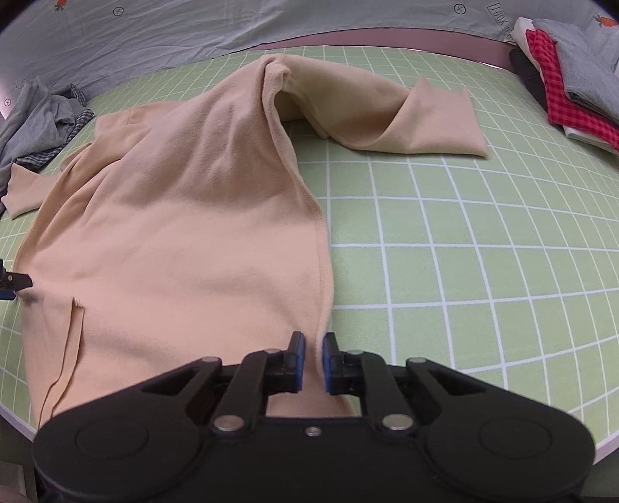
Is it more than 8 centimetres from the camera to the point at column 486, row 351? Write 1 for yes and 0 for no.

1

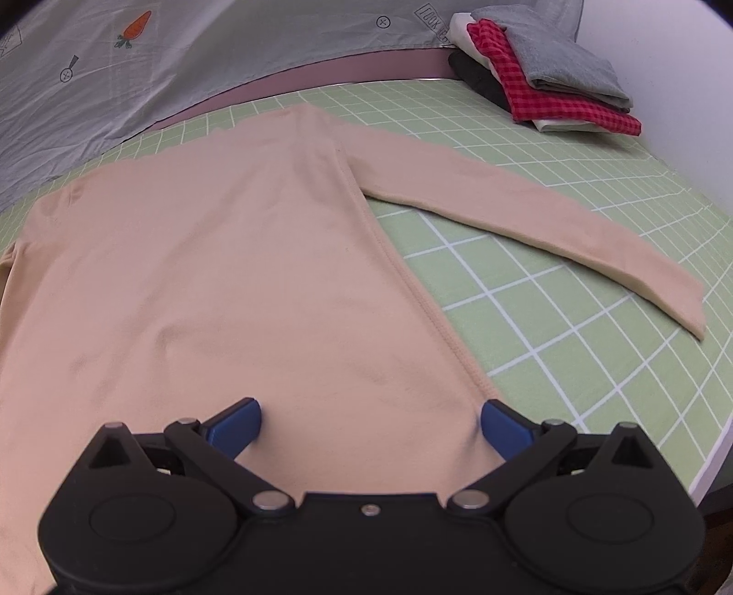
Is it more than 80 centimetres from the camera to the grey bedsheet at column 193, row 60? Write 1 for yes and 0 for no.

0

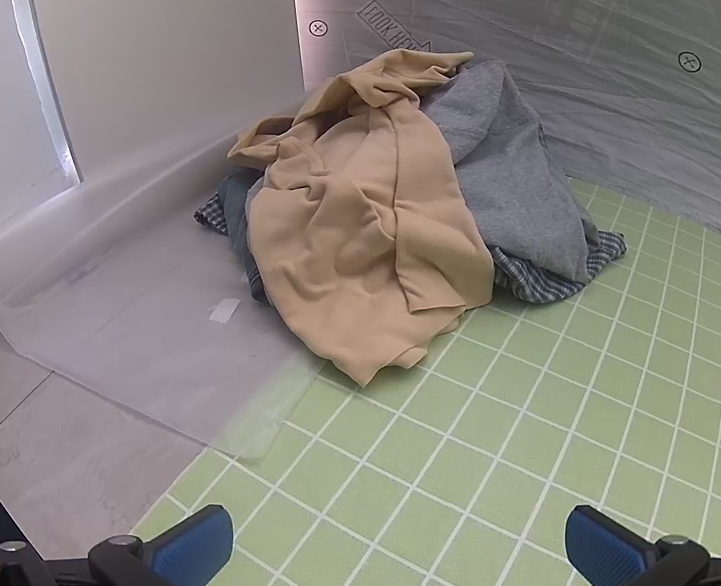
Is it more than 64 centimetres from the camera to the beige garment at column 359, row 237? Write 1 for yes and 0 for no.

0

